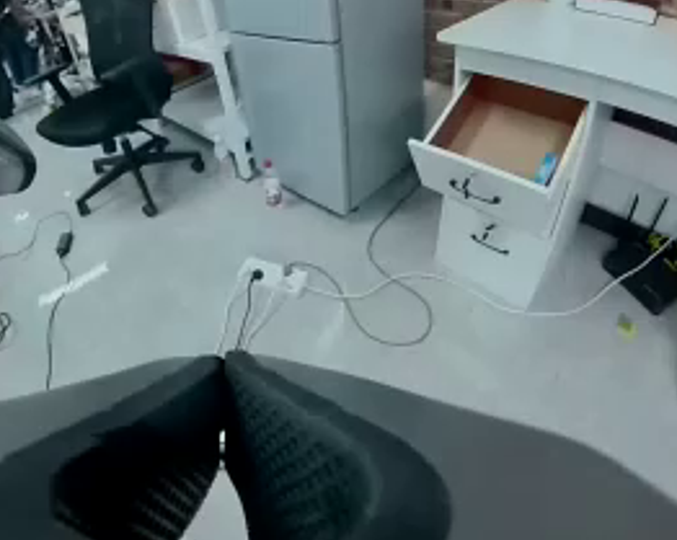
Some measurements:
Find the depth of the point at (x=277, y=24). Answer in m. Answer in a sentence.
The camera is separated from the point at (x=277, y=24) by 1.13 m.
Of the drawer seen at (x=520, y=133) and the point at (x=76, y=205), which has the smaller depth? Answer in a sentence.
Comparing how far the drawer seen at (x=520, y=133) and the point at (x=76, y=205) are from the camera, the nearer is the drawer seen at (x=520, y=133).
Report the depth value at the point at (x=156, y=107). Answer in m. Answer in a sentence.
From the viewpoint of this photo, the point at (x=156, y=107) is 1.44 m away.
Verify: the point at (x=249, y=288) has smaller depth from the camera than the point at (x=14, y=1). (Y/N)
Y
Depth to the point at (x=316, y=52), please. Answer in m. Answer in a sentence.
From the viewpoint of this photo, the point at (x=316, y=52) is 1.13 m away.
Compute the depth of the point at (x=138, y=326) in camera coordinates. Answer in m. Answer in a sentence.
The camera depth at the point at (x=138, y=326) is 1.27 m.
